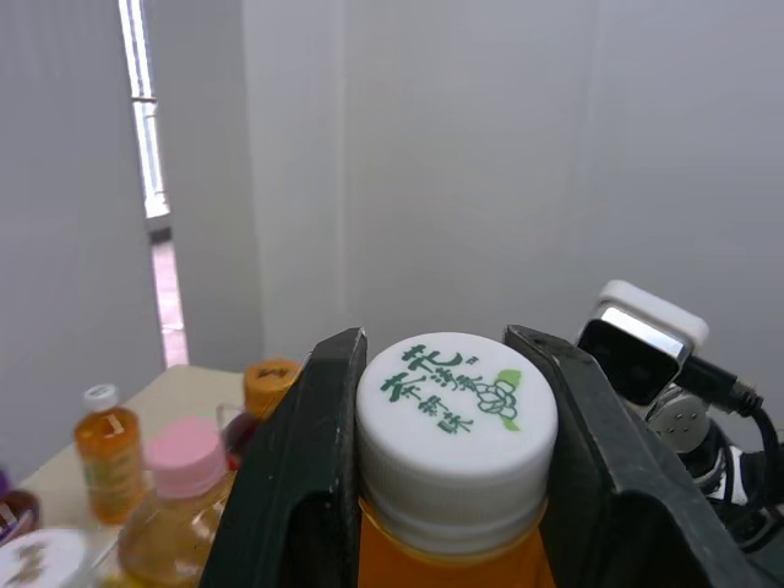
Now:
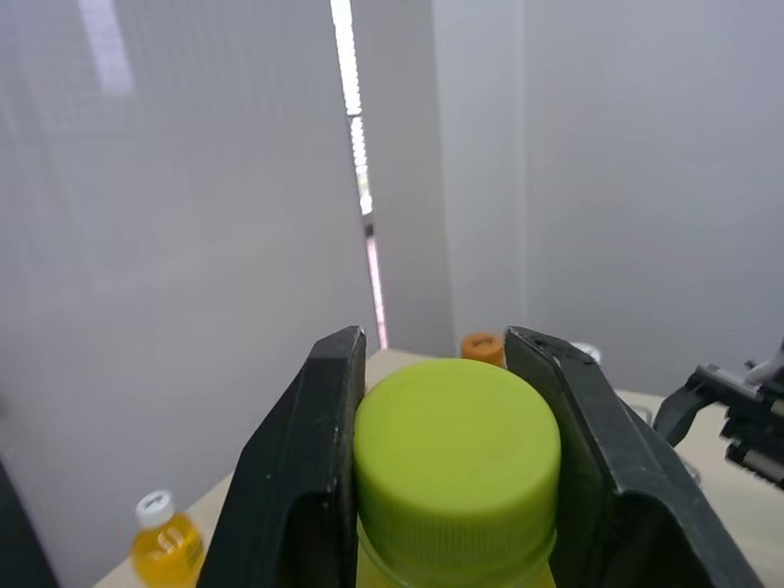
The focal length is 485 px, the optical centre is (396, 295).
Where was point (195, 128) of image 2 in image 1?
out of view
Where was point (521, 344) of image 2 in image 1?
on the gripper
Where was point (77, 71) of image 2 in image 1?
out of view
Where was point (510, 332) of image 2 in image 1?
on the gripper
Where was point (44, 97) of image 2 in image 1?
out of view
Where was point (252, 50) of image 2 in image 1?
out of view
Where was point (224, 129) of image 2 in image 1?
out of view
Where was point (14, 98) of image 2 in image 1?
out of view
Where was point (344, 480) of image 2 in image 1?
on the gripper
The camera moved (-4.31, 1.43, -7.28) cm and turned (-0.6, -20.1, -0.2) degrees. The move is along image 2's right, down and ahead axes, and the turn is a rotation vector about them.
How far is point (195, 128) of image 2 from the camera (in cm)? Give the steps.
Same point in image 1: out of view, so can't triangulate
Depth by eye ≈ 72.9 cm
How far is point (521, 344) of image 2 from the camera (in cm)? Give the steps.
Same point in image 1: it moves with the camera, so can't triangulate
Depth by eye ≈ 8.8 cm
